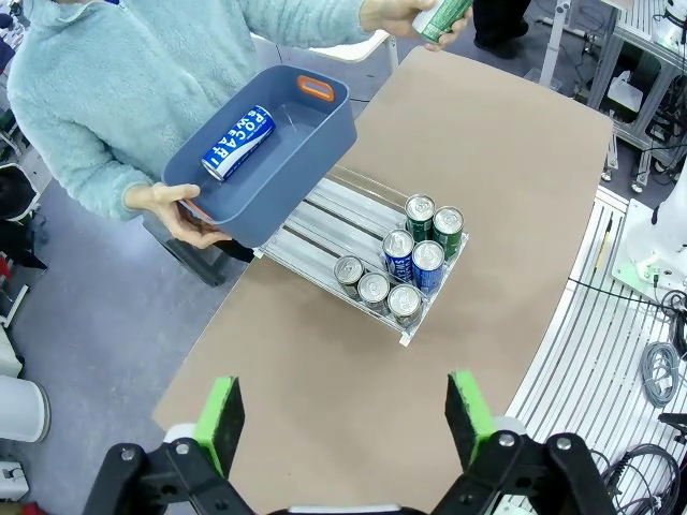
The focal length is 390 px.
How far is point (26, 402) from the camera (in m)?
1.54
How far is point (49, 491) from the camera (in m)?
1.52
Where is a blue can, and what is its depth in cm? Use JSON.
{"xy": [256, 126], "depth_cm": 64.9}
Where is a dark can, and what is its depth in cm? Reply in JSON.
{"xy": [399, 244], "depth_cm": 61.9}
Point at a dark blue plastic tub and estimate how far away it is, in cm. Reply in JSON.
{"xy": [249, 206], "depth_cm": 53.1}
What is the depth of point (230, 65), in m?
0.69
